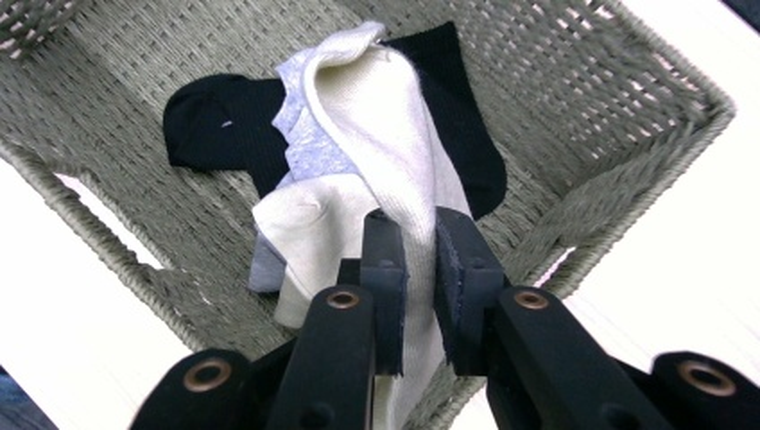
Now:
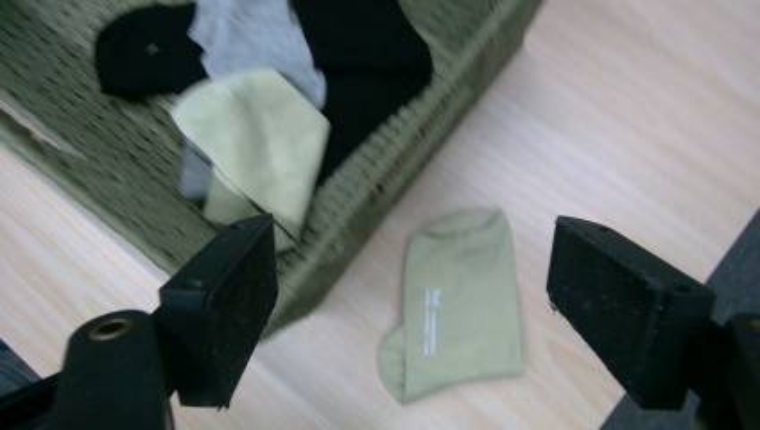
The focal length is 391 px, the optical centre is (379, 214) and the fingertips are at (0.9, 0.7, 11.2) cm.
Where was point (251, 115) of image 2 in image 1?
[334, 224]
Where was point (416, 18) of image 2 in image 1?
[495, 131]
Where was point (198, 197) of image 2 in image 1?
[265, 291]
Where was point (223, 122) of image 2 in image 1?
[306, 230]
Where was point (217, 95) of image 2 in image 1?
[303, 202]
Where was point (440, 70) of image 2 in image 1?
[515, 189]
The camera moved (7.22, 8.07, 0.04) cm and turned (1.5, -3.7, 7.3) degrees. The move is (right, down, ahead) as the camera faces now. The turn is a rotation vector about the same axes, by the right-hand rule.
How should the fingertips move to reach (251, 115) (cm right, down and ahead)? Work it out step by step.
Same point in image 1: (334, 224)
Lens distortion: small
Without the rotation = (334, 224) rotated by (-1.5, 3.7, -7.3) degrees = (362, 238)
Disparity in y = 238 - 115 = 123 px
Pixels from centre = 238 - 214 = 24 px
Depth = (focal length * move down - pixels from centre * move ahead) / disparity = (391 * 8.07 - 24 * 0.04) / 123 = (3155.37 - 0.96) / 123 = 3154.41 / 123 = 25.6 cm
Right of the camera = (x - centre x) * depth / focal length = (251 - 379) * 25.6 / 391 = -8.4 cm
Down from the camera = (y - centre y) * depth / focal length = (115 - 214) * 25.6 / 391 = -6.5 cm
Offset = (right, down, depth) - fingertips = (-8.4, -6.5, 25.6) - (0.9, 0.7, 11.2) = (-9.3, -7.2, 14.4) cm
If I closed now, would that point be between the fingertips? no
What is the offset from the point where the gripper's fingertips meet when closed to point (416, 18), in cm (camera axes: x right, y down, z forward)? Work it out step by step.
Same point in image 1: (495, 131)
Lens distortion: small
Without the rotation = (495, 131) rotated by (-1.5, 3.7, -7.3) degrees = (511, 124)
Disparity in y = 124 - 18 = 106 px
Pixels from centre = 124 - 214 = -90 px
Depth = (focal length * move down - pixels from centre * move ahead) / disparity = (391 * 8.07 - (-90) * 0.04) / 106 = (3155.37 - (-3.6)) / 106 = 3158.97 / 106 = 29.8 cm
Right of the camera = (x - centre x) * depth / focal length = (416 - 379) * 29.8 / 391 = 2.8 cm
Down from the camera = (y - centre y) * depth / focal length = (18 - 214) * 29.8 / 391 = -14.9 cm
Offset = (right, down, depth) - fingertips = (2.8, -14.9, 29.8) - (0.9, 0.7, 11.2) = (1.9, -15.6, 18.6) cm
If I closed now, would that point be between the fingertips? no
